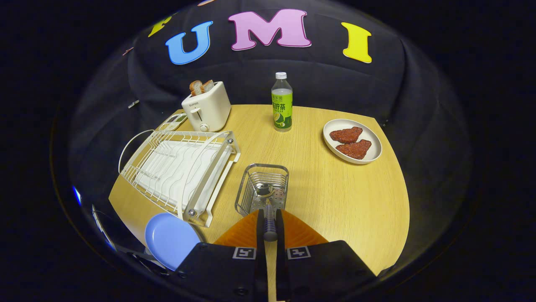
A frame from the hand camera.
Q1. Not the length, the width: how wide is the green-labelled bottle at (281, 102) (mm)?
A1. About 58 millimetres

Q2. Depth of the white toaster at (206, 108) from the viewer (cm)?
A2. About 37.7 centimetres

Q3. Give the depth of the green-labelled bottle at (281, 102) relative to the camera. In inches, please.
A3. About 13.8 inches

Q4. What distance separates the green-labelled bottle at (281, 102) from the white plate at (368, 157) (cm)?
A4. About 30.6 centimetres

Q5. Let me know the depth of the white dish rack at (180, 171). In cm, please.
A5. About 33.4 centimetres

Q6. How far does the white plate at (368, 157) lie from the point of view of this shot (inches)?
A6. About 12.8 inches

